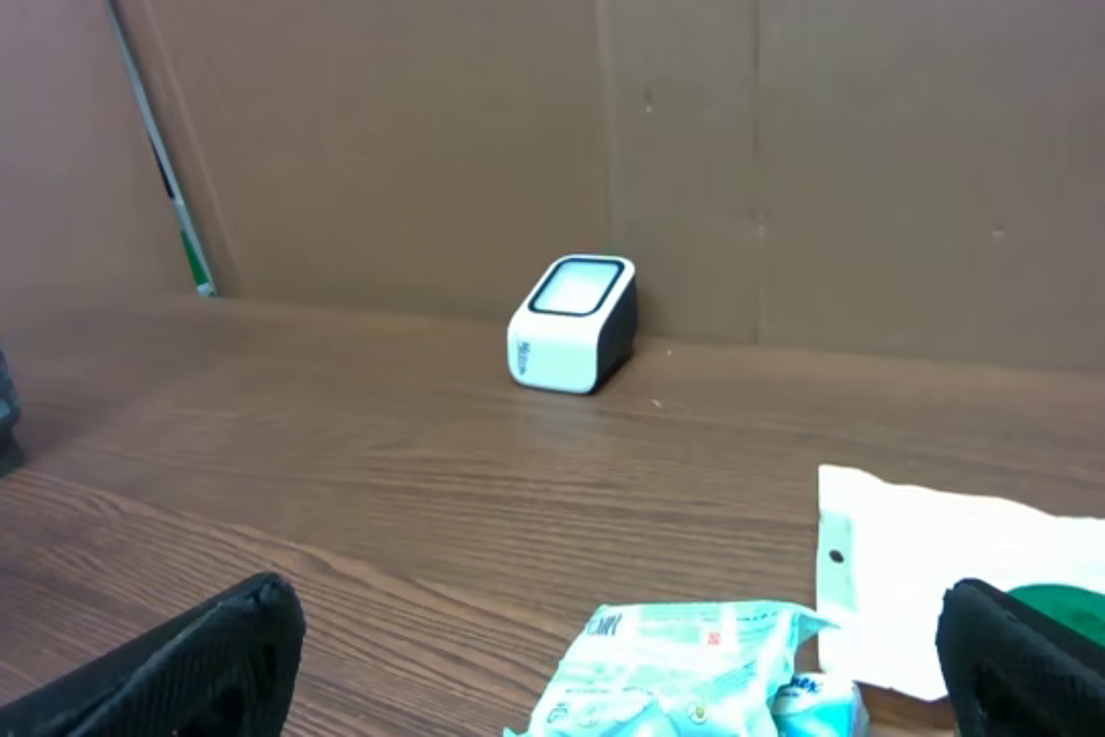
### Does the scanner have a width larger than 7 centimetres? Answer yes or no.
yes

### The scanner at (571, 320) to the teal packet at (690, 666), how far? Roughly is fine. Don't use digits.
thirty-five centimetres

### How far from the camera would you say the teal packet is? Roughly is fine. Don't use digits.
twenty-six centimetres

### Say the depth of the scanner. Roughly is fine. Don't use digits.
fifty-six centimetres

